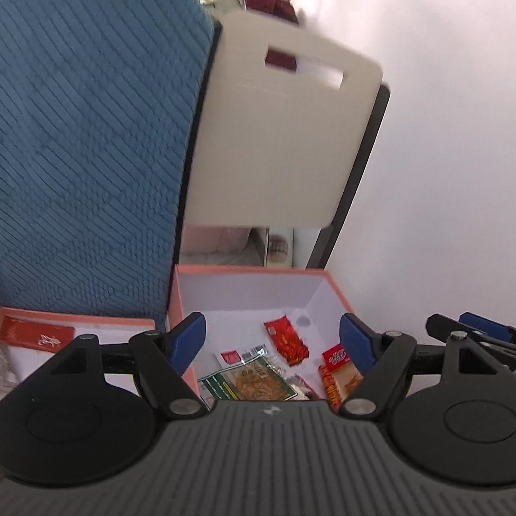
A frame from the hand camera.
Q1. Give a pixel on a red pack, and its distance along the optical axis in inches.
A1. (287, 339), 21.2 in

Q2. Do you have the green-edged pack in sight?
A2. Yes.

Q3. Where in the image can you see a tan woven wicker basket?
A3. I don't see a tan woven wicker basket.

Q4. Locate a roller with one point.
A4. I don't see any roller in this image.

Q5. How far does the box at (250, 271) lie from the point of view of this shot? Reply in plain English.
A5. From the lens, the box at (250, 271) is about 20.4 in away.

